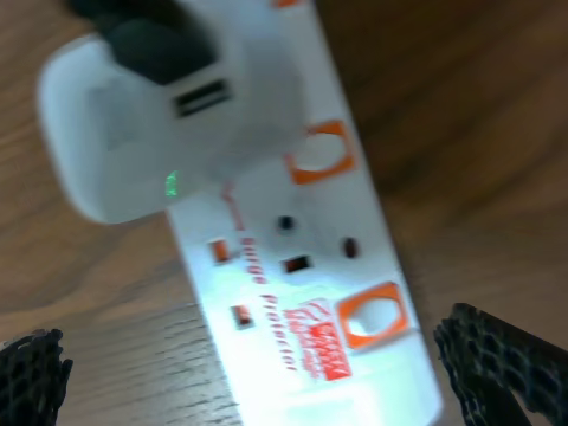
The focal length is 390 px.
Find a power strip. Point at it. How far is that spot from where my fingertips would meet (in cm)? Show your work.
Where the fingertips would meet: at (235, 352), depth ~ 9.5 cm
Power strip: at (285, 244), depth ~ 12.3 cm
Forward = object depth - fingertip depth = 12.3 - 9.5 = 2.8 cm
Right of the fingertips ~ 1.6 cm
Down from the fingertips ~ -2.4 cm
Total distance = sqrt(forward**2 + right**2 + down**2) = sqrt(2.8**2 + 1.6**2 + (-2.4)**2) = 4.0 cm
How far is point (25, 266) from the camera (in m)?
0.171
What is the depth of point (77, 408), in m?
0.172
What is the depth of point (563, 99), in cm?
12.8
